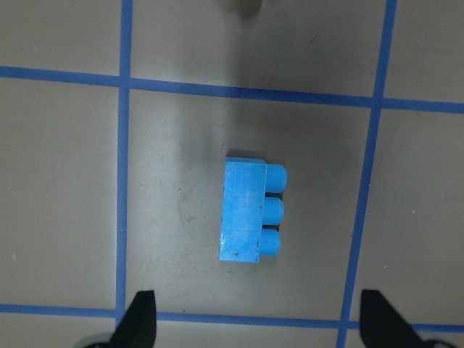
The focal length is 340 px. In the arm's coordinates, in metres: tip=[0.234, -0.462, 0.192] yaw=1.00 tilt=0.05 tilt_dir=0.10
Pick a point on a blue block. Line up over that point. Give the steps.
Blue block: at (250, 218)
Going straight down, the gripper lands at: (243, 212)
Gap right in the picture ≈ 0.006 m
Gap up in the picture ≈ -0.006 m
Picture right, in the arm's axes = (cos(yaw), sin(yaw)) = (cos(1.00), sin(1.00)) = (0.540, 0.841)
Picture up, in the arm's axes = (-sin(yaw), cos(yaw)) = (-0.841, 0.540)
Move = gap right × picture right + gap up × picture up = 0.006 × (0.540, 0.841) + (-0.006) × (-0.841, 0.540) = (0.008, 0.002) m
Target = tip + move = (0.234, -0.462) + (0.008, 0.002) = (0.242, -0.460) m
Distance to move = √(0.008² + 0.002²) = 0.008 m
Already lined up (within 0.02 m)? 0.008 < 0.02, so yes
